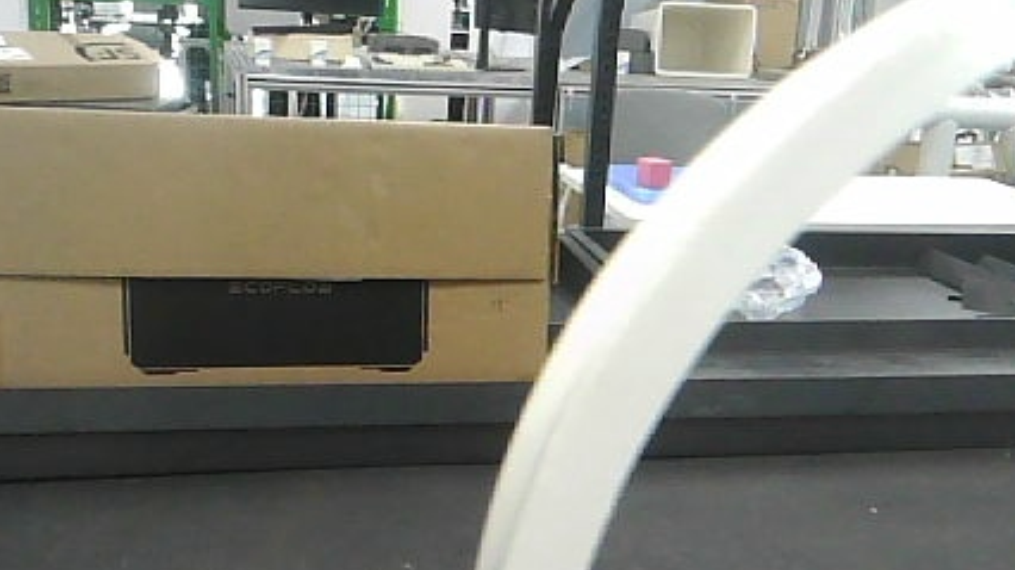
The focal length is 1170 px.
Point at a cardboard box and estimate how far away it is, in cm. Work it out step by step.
Location: (146, 246)
Opposite edges: (258, 120), (258, 382)
Span in pixels = 382 - 120 = 262 px
True span ≈ 20.8 cm
Distance from the camera = focal length · true span / span in pixels = 1170 · 20.8 / 262 = 92.9 cm
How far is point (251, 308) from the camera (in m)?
0.935
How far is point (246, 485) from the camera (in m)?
0.936
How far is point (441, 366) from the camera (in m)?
0.983
